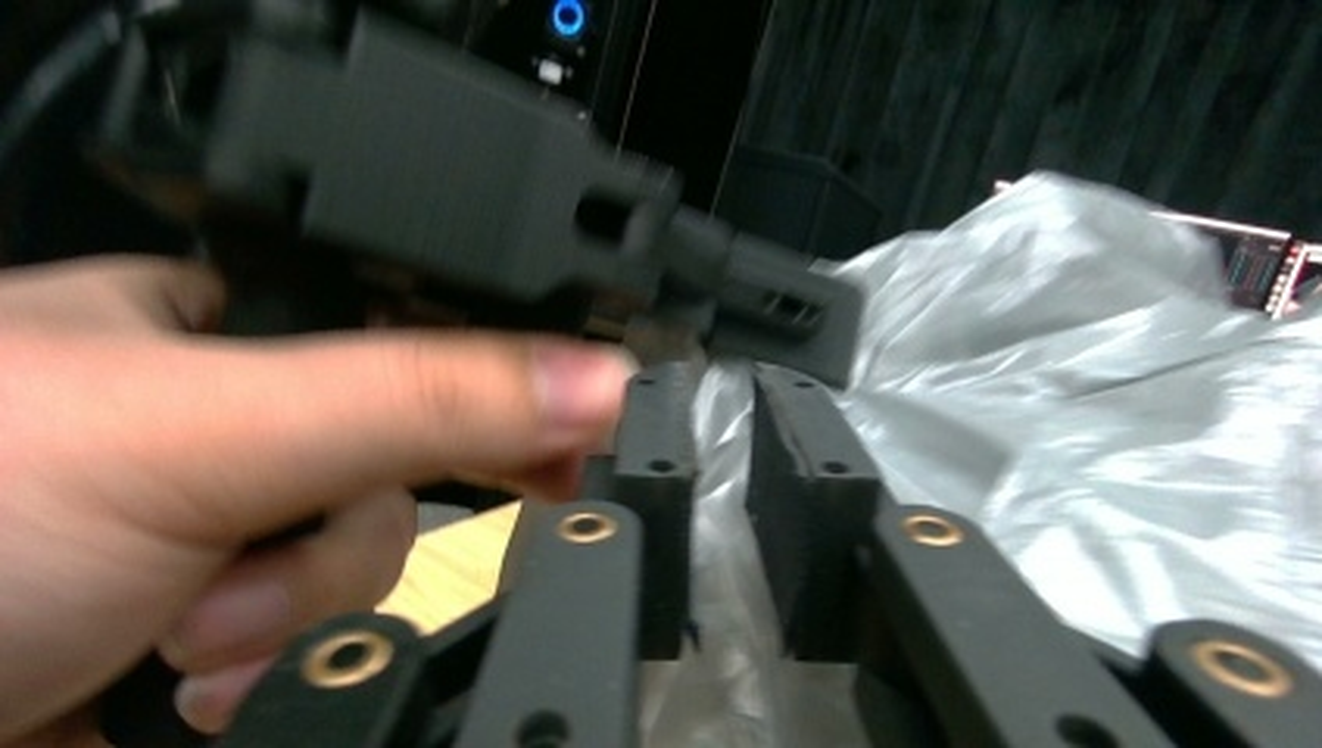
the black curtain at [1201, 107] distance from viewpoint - 65 in
